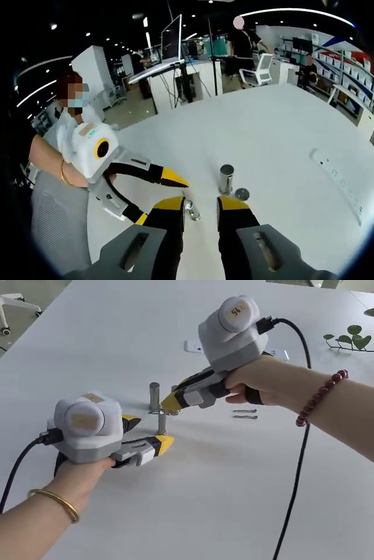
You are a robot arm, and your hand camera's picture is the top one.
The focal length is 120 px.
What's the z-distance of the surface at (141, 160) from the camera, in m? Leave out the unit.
0.176
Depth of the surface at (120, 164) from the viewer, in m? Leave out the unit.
0.159
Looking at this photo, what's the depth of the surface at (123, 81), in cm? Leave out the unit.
350.6
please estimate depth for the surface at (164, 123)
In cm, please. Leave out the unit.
40.7
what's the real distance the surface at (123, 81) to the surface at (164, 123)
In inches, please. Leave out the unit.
175.4
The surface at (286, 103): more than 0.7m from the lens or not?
no
